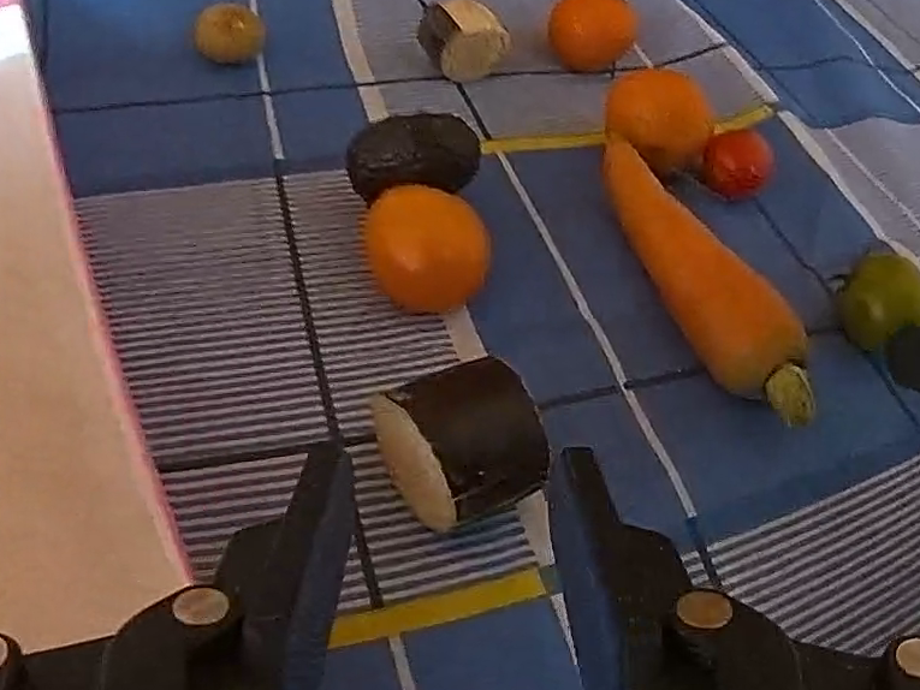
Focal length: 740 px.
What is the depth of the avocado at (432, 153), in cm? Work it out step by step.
Physical size ≈ 4.1 cm
Endpoints: (346, 164), (481, 147)
Size in pixels = sqrt((481 - 346)^2 + (164 - 147)^2) = 136 px
Depth = focal length * physical size / size in pixels = 740 * 4.1 / 136 = 22.3 cm
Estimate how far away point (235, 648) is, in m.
0.07
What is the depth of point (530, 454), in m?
0.15
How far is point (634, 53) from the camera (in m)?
0.32
